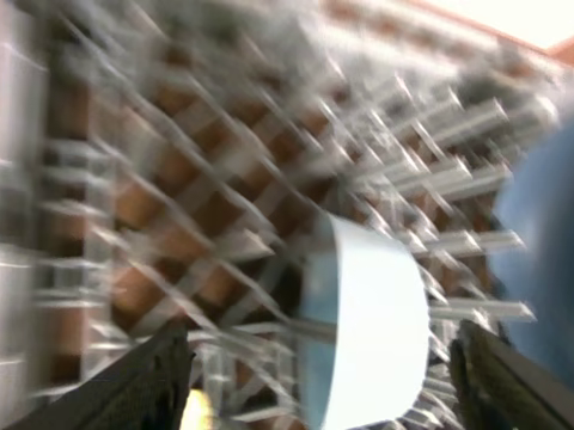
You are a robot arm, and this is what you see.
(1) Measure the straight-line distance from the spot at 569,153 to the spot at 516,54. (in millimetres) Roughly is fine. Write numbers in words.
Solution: one hundred fourteen millimetres
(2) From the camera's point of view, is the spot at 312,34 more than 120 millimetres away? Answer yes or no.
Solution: yes
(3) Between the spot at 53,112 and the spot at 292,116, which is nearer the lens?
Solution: the spot at 53,112
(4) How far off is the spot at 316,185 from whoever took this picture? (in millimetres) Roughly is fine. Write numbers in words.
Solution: three hundred eight millimetres
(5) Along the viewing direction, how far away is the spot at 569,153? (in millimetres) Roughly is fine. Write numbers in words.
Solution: two hundred fifty-one millimetres
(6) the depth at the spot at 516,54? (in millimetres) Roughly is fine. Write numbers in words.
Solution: three hundred fifteen millimetres
